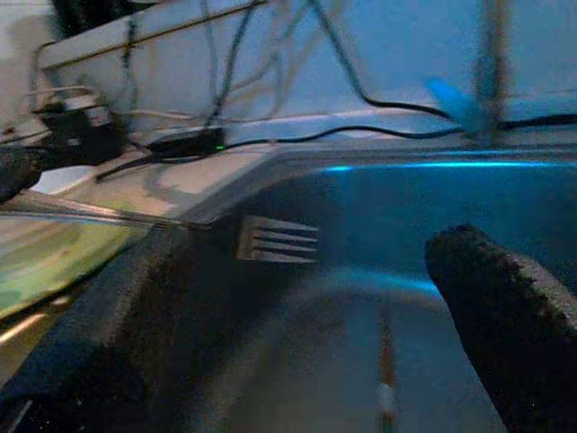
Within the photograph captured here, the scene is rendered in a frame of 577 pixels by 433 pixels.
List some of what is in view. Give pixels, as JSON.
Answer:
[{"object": "silver fork", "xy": [278, 238]}]

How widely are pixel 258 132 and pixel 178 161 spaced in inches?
5.61

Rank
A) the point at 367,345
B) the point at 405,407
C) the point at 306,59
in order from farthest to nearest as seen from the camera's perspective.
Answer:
the point at 306,59 > the point at 367,345 > the point at 405,407

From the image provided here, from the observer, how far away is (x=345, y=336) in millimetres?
424

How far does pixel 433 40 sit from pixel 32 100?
0.852m

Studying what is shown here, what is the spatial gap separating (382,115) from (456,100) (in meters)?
0.125

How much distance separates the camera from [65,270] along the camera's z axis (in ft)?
0.934

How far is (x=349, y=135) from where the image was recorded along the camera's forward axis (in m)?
0.512

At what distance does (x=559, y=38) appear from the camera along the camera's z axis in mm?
359

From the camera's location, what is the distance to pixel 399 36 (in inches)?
16.54

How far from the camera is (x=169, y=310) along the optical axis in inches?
3.16

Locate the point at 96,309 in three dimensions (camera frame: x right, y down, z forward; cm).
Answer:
(-3.4, 1.8, 6.4)

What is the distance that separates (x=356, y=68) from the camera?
1.522 feet

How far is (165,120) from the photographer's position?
0.688 meters

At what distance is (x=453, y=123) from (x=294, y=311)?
0.303 metres

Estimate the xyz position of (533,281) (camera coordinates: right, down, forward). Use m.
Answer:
(0.047, 0.014, 0.068)

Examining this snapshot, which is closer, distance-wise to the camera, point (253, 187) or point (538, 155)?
point (538, 155)
